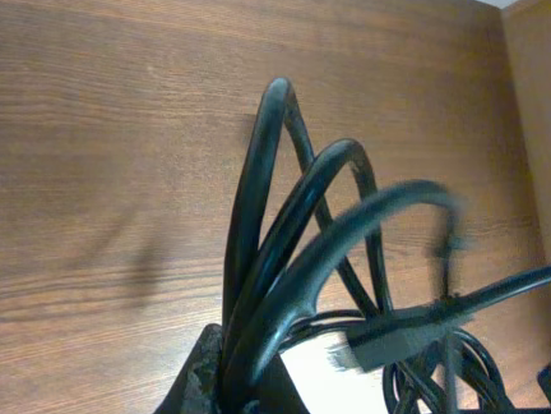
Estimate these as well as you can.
1. i need the depth for pixel <214, 294>
Use centimetres. Just the number.
40.6
2. What's the z-distance of pixel <35, 157> from the camera in centimetres? Just the number.
32.9
3. Pixel <14, 76> — depth in centimetres? Just the number.
32.8
4. In this picture, how far from the camera is pixel <96, 102> in centimetres? Just the number.
36.3
5. Estimate the distance from the camera to pixel <369, 150>. Use centimetres. Just the number.
55.8
6. For pixel <397, 235> and pixel <147, 54>, whose distance to the camera is larger?
pixel <397, 235>
